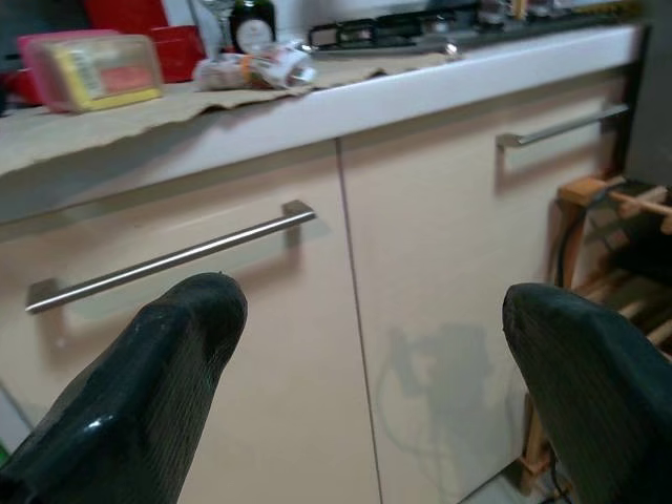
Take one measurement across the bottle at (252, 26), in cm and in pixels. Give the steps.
Real span ≈ 7.6 cm
Opposite edges: (230, 26), (275, 26)
Apparent span = 275 - 230 = 45 px
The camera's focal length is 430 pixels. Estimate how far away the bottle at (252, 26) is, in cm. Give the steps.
Depth = focal length · real span / apparent span = 430 · 7.6 / 45 = 72.6 cm
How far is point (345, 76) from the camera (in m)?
0.333
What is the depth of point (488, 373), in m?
0.609
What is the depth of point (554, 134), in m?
0.455
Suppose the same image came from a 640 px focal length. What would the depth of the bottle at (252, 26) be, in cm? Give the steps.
Depth = focal length · real span / apparent span = 640 · 7.6 / 45 = 108.1 cm
